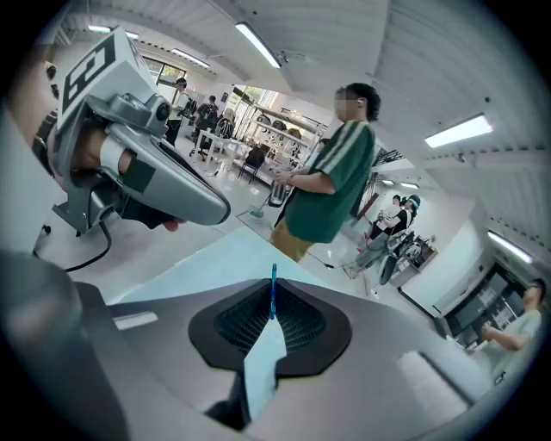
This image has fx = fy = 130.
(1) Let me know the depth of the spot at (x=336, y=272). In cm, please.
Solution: The camera is 186.3cm from the spot at (x=336, y=272).
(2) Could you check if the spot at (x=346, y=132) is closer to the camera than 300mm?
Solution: No
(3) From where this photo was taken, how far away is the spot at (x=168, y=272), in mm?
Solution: Roughly 335mm.
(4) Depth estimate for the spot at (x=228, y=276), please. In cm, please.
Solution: 43.6cm, roughly.
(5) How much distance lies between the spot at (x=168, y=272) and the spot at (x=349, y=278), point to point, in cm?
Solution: Roughly 238.3cm in a straight line.
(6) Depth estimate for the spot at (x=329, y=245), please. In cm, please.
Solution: Maybe 243.4cm.
